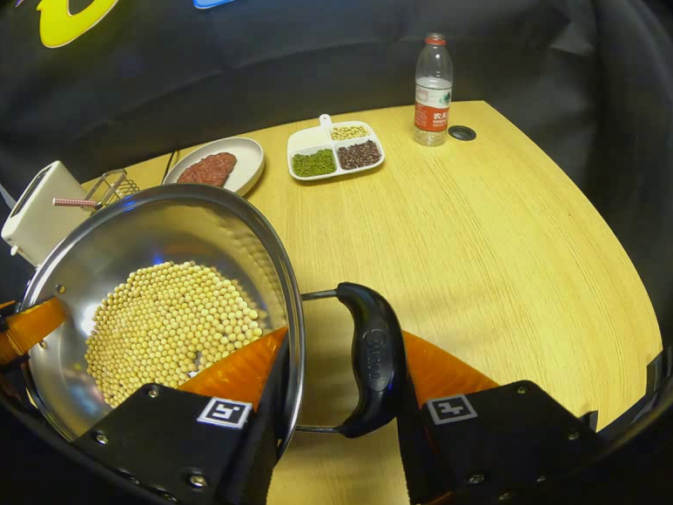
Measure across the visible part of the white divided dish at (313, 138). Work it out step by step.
Physical span ~ 16.2 cm
Edges: (287, 153), (377, 136)
Span in pixels = sqrt((377 - 287)**2 + (153 - 136)**2) = 92 px
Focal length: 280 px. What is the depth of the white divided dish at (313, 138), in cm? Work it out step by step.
Distance = focal length * physical span / span in pixels = 280 * 16.2 / 92 = 49.3 cm
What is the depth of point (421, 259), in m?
0.312
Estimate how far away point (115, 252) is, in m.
0.196
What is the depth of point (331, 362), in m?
0.240
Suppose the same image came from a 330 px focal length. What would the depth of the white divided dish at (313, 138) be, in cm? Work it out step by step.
Distance = focal length * physical span / span in pixels = 330 * 16.2 / 92 = 58.1 cm
